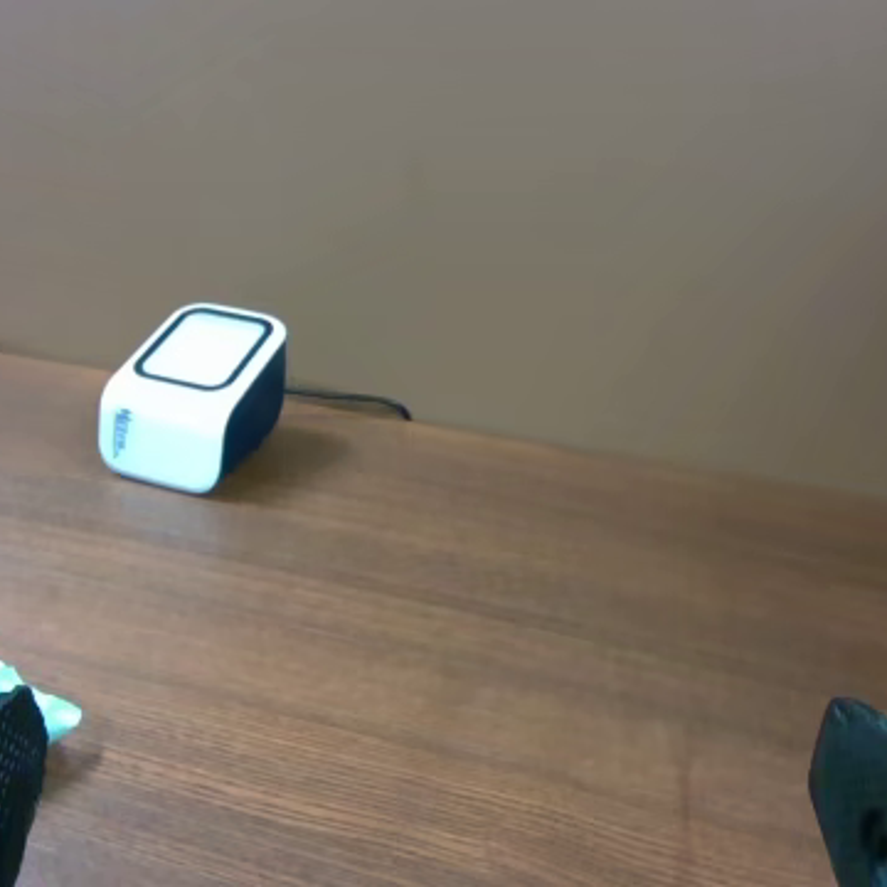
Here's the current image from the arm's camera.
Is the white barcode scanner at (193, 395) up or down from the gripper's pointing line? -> Move down.
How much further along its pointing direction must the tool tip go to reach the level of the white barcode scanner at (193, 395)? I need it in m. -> 0.390 m.
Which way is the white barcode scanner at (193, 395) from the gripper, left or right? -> Going by the photo, left.
